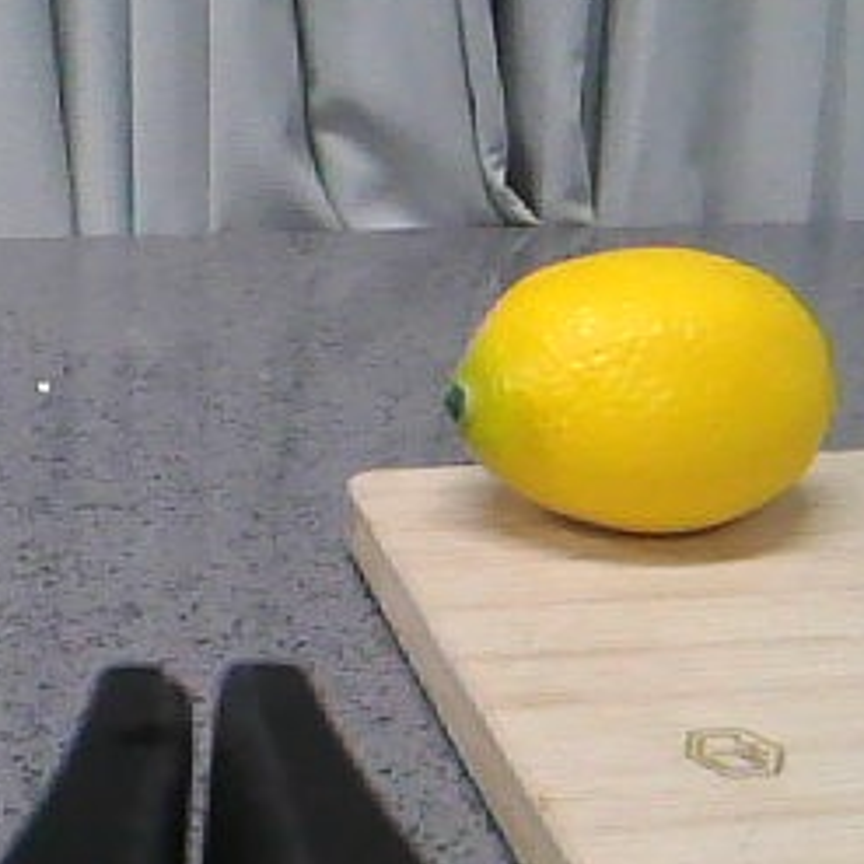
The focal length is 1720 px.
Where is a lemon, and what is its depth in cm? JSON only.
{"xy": [648, 386], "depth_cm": 36.7}
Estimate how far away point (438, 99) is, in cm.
74.4
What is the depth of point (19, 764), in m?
0.338
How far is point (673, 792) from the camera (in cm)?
29.4
